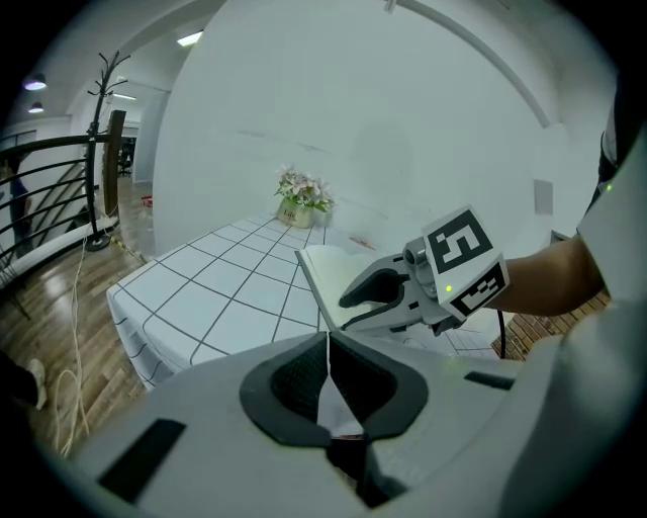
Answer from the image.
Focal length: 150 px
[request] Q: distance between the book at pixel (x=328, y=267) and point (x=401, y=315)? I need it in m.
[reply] 0.204 m
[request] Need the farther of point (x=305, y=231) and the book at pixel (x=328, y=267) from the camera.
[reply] point (x=305, y=231)
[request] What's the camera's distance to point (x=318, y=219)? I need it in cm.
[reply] 65.5 cm
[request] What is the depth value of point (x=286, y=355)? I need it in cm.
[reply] 7.1 cm
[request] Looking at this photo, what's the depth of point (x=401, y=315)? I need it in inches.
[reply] 6.1 in
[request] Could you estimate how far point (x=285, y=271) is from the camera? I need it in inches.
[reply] 10.9 in
